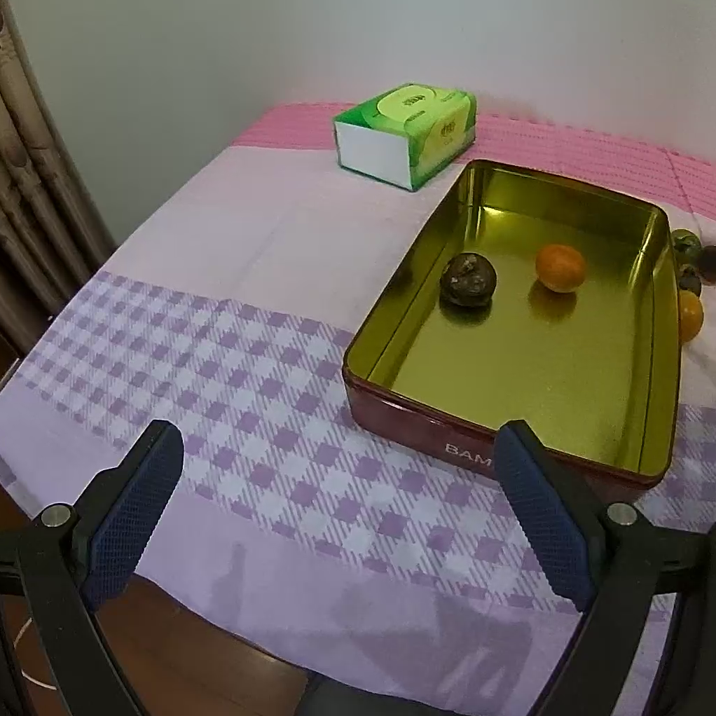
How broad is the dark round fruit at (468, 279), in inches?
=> 1.5 inches
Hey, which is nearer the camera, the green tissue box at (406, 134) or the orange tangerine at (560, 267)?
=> The orange tangerine
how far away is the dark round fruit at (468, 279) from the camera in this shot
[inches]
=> 10.8 inches
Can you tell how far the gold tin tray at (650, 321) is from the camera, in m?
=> 0.244 meters
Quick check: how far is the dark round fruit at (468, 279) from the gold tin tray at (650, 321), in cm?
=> 13.8 centimeters
